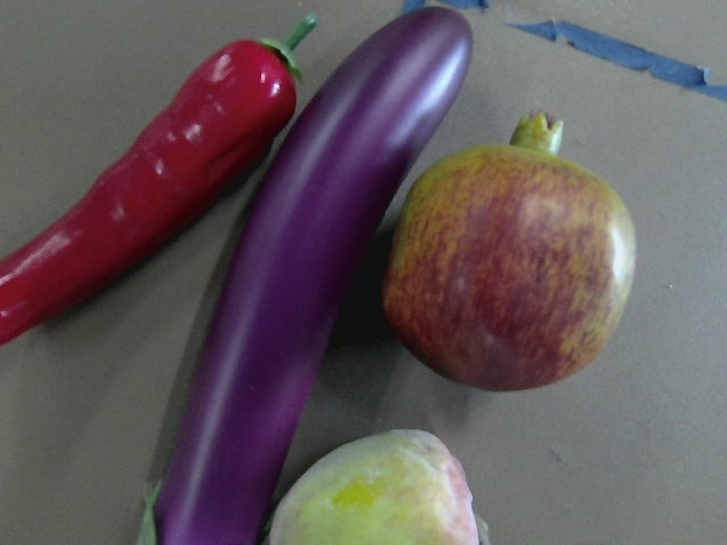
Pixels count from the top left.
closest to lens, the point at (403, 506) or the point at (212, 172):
the point at (403, 506)
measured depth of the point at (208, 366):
17.0cm
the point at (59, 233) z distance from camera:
17.4cm
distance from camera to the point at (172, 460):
17.3cm
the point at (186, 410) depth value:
17.3cm
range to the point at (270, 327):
16.6cm
